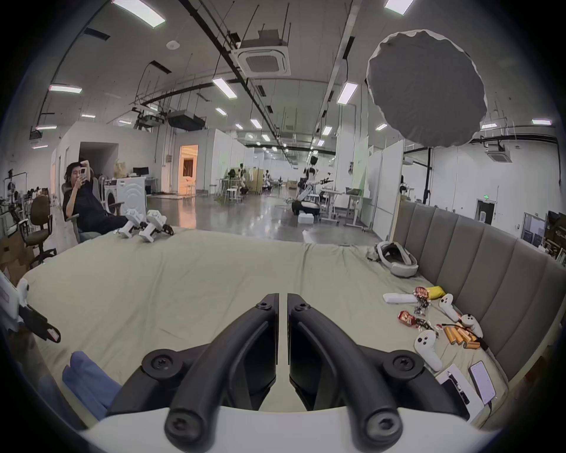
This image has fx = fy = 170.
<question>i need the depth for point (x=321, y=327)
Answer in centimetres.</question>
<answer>6.8cm</answer>
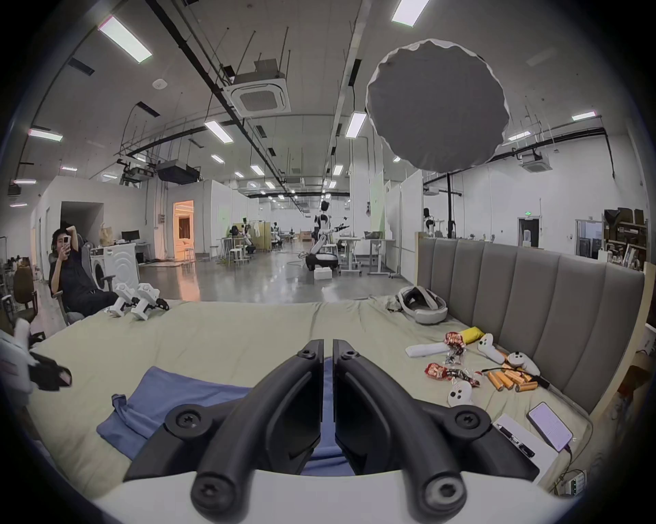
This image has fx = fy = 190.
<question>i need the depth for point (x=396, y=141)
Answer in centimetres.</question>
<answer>98.5cm</answer>
